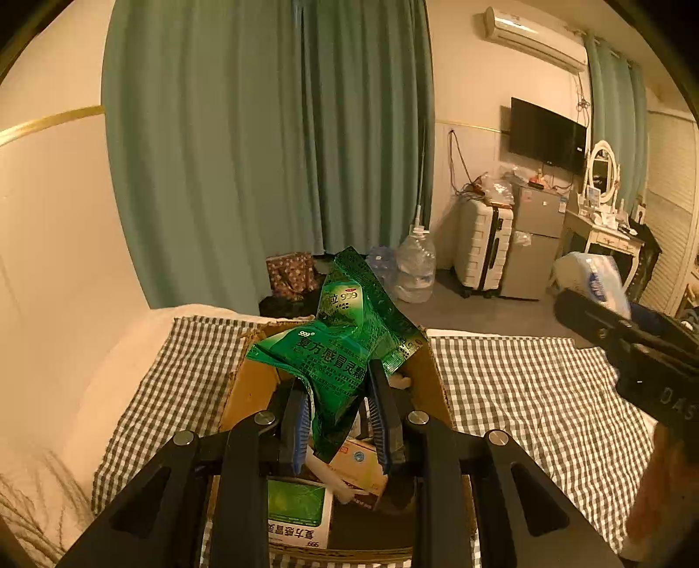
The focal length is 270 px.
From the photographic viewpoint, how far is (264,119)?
1.13 metres

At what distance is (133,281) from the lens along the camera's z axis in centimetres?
51.5

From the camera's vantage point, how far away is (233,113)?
0.88 m

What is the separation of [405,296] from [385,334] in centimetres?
155.7

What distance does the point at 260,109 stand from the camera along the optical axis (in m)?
1.07

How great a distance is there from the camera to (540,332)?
1.35 meters

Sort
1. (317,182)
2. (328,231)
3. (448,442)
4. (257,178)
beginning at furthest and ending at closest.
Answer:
(328,231), (317,182), (257,178), (448,442)

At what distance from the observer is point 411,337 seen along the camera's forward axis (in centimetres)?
11.4

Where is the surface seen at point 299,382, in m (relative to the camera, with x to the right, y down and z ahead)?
(-0.014, 0.030, 0.092)

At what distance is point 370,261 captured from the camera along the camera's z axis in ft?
5.49

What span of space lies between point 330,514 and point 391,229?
77.17 inches

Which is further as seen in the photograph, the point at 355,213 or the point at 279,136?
the point at 355,213

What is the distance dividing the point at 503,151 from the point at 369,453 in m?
2.02

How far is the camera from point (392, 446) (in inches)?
2.57

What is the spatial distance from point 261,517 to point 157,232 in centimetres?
84.3

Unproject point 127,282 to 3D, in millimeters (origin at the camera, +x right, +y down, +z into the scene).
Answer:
(-502, -41, 494)

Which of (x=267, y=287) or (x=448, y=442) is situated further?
(x=267, y=287)

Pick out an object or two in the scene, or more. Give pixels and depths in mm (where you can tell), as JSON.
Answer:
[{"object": "green-and-white medicine box", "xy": [297, 511], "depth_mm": 205}, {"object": "white dressing table", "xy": [612, 236]}, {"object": "crumpled green medicine sachet pack", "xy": [345, 332], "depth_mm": 104}, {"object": "open cardboard box", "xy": [430, 380], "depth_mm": 282}, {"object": "white suitcase", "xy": [481, 249], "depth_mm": 1474}, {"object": "large water bottle", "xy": [415, 267]}]
